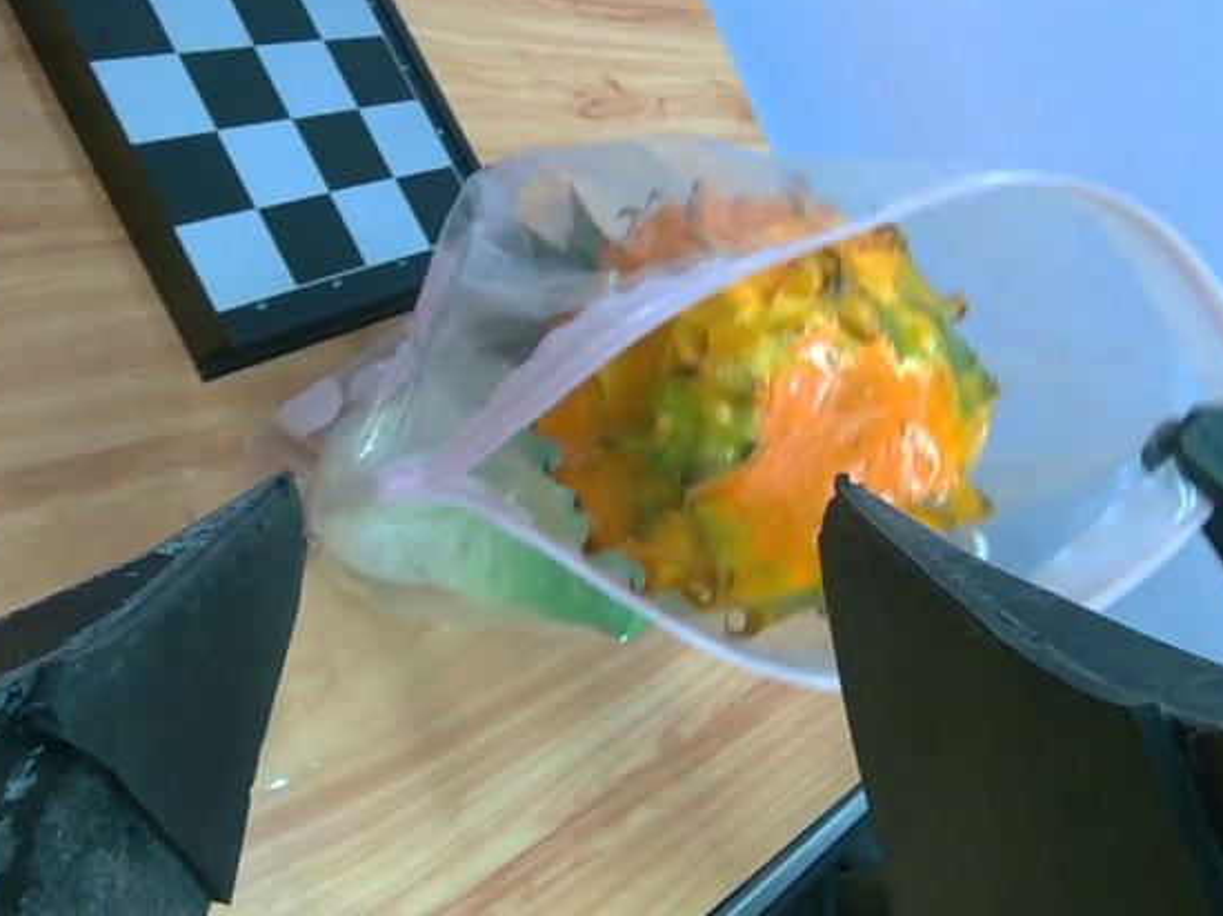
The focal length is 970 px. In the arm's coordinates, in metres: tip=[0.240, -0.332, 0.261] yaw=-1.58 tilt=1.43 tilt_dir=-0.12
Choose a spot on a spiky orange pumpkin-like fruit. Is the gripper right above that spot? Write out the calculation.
Spiky orange pumpkin-like fruit: pixel (814, 381)
Going straight down, the gripper lands at: (136, 722)
Offset right in the image ~ 0.050 m
Offset up in the image ~ 0.032 m
Image right, in the arm's axes = (cos(yaw), sin(yaw)) = (cos(-1.58), sin(-1.58)) = (-0.009, -1.000)
Image up, in the arm's axes = (-sin(yaw), cos(yaw)) = (1.000, -0.009)
Move = offset right * image right + offset up * image up = 0.050 * (-0.009, -1.000) + 0.032 * (1.000, -0.009) = (0.032, -0.050) m
New position = tip + move = (0.240, -0.332) + (0.032, -0.050) = (0.272, -0.382) m
Length of the move = sqrt(0.032**2 + (-0.050)**2) = 0.059 m
Lined up (within 0.02 m)? 0.059 >= 0.02, so no
